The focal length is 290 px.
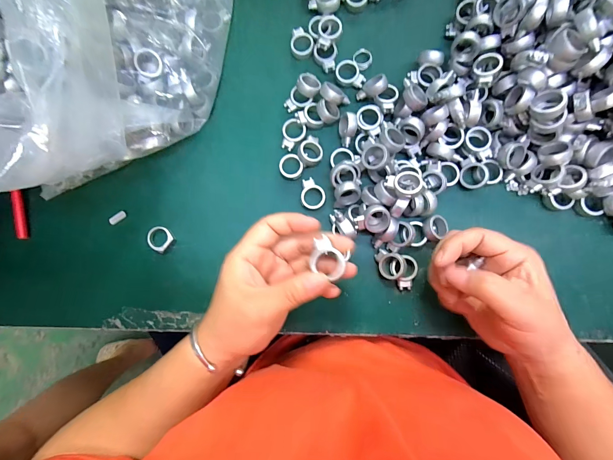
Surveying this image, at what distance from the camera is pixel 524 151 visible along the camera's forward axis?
0.279 metres

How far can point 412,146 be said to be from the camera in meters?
0.295

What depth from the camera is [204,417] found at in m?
0.194

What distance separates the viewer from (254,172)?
1.044 ft

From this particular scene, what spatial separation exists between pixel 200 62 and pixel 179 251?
0.689ft

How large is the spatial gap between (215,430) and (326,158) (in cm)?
25.5

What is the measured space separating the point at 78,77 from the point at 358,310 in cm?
31.3

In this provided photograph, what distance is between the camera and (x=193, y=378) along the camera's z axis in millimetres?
215

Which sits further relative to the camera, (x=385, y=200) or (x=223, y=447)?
(x=385, y=200)

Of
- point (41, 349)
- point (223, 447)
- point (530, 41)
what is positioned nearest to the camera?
point (223, 447)

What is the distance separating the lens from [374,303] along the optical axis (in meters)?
0.297

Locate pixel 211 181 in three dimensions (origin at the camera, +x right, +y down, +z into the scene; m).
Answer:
(-0.106, -0.054, 0.318)

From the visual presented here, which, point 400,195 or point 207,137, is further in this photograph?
point 207,137

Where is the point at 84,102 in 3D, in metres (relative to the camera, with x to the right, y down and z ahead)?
(-0.176, -0.101, 0.226)

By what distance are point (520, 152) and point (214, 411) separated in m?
0.353

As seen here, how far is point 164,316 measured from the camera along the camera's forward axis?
31.1 centimetres

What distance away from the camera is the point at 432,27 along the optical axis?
318 millimetres

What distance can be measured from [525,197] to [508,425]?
0.215m

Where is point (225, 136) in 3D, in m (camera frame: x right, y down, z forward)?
(-0.092, -0.106, 0.323)

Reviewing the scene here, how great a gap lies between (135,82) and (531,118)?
38.5cm

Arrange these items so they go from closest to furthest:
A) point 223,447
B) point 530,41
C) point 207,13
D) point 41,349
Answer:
point 223,447
point 530,41
point 207,13
point 41,349

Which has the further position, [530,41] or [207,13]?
[207,13]

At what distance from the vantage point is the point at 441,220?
291mm
